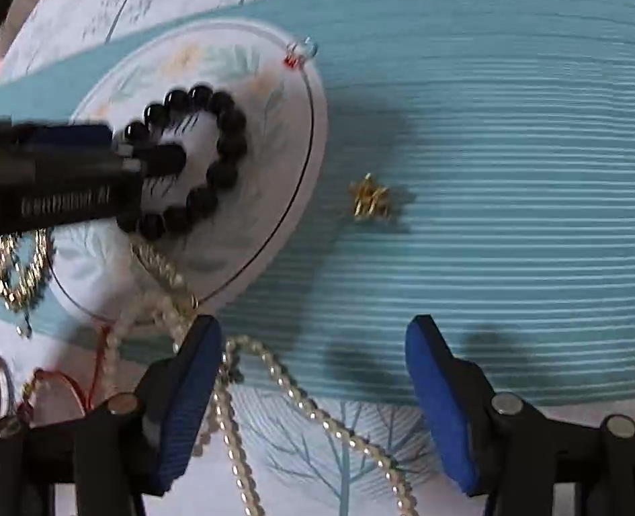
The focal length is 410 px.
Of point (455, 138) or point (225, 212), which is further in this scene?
point (225, 212)

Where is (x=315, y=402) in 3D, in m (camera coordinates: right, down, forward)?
(-0.001, 0.058, 0.158)

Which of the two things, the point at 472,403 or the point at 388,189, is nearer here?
the point at 472,403

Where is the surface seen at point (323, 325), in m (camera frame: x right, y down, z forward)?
(0.002, 0.027, 0.166)

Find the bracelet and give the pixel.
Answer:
[231, 151]

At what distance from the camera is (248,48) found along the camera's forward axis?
22.1 centimetres

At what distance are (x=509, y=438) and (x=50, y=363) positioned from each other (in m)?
0.24

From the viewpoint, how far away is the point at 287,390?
0.16 metres

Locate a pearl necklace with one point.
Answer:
(312, 418)

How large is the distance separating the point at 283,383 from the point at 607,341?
132 millimetres

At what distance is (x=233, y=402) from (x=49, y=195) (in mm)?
110

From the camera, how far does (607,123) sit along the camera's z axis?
150 millimetres

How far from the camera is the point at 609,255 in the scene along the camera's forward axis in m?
0.14

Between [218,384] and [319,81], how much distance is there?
156mm

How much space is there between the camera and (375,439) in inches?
5.82

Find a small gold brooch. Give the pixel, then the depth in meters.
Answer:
(371, 199), 0.162 meters

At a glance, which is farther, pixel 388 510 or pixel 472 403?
pixel 388 510

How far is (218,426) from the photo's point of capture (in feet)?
0.54

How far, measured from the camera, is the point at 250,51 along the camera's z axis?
219 millimetres

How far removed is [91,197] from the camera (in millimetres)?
125
